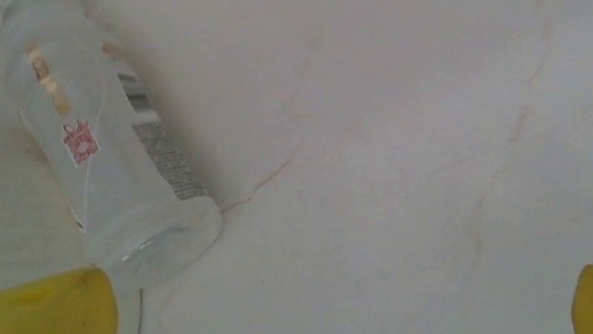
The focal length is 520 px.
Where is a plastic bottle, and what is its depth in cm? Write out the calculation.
Location: (146, 219)
Edge pixels: (47, 156), (146, 96)
Size in pixels = sqrt((146 - 47)^2 + (156 - 96)^2) = 116 px
Physical size ≈ 5.8 cm
Distance = focal length * physical size / size in pixels = 520 * 5.8 / 116 = 26.0 cm
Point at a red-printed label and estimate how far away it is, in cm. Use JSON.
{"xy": [79, 140], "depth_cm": 26.1}
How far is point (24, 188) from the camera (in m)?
0.266
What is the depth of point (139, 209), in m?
0.245
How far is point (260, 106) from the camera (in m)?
0.295
